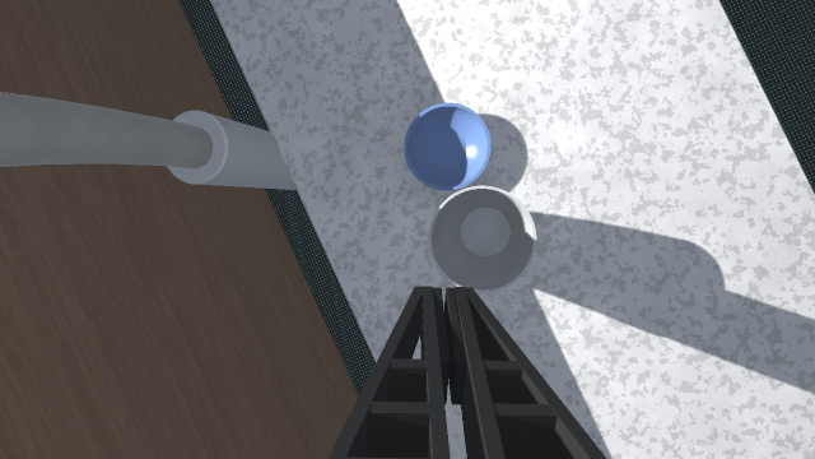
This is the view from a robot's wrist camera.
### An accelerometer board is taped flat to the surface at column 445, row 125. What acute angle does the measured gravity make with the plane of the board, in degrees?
63°

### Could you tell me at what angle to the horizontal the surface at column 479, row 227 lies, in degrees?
0°

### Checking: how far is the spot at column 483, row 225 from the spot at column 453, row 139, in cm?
10.2cm

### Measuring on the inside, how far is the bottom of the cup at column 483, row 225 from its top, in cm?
11.7cm

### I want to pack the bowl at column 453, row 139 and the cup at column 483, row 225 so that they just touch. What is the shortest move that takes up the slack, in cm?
1.9cm

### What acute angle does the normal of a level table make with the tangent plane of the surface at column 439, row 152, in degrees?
90°

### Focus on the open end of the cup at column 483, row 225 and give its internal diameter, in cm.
9.2cm

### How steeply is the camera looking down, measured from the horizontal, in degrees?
79°

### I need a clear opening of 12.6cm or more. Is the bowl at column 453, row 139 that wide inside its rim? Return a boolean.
False

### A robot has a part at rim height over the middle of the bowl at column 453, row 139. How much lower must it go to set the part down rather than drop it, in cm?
2.4cm

